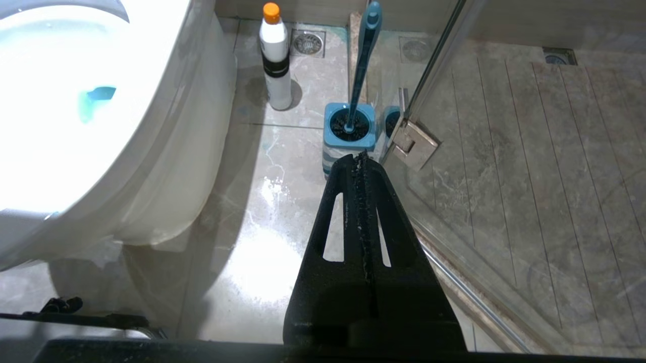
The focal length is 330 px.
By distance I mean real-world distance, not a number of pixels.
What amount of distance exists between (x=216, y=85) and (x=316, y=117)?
25.5cm

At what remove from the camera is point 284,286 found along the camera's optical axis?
2.208 ft

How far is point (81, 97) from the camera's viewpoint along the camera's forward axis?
0.58 metres

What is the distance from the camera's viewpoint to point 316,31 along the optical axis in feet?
3.17

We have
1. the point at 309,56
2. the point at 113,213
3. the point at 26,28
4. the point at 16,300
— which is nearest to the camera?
the point at 113,213

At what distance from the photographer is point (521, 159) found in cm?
40.0

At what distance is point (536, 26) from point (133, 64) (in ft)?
1.38

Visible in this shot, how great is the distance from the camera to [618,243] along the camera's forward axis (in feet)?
1.54

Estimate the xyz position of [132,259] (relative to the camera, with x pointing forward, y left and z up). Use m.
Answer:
(0.675, 0.401, -0.164)

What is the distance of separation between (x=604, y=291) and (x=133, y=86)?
709mm

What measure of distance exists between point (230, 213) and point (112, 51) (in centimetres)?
37.7

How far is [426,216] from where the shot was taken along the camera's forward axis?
2.054 feet

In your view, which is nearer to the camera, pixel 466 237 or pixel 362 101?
pixel 466 237

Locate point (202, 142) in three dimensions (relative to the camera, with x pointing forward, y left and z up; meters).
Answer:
(0.694, 0.260, 0.085)

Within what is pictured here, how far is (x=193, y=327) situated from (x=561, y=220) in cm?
66.5

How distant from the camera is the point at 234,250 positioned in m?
0.70

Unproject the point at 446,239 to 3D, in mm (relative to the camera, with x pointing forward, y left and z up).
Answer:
(630, -240, -112)

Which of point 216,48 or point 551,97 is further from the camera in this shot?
point 216,48

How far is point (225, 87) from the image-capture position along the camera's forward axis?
0.81 m

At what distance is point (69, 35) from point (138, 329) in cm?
50.3

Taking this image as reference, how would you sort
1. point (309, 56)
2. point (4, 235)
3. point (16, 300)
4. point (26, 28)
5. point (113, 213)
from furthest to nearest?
1. point (309, 56)
2. point (16, 300)
3. point (26, 28)
4. point (113, 213)
5. point (4, 235)

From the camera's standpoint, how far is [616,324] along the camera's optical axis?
0.49m

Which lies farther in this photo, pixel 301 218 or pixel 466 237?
pixel 301 218
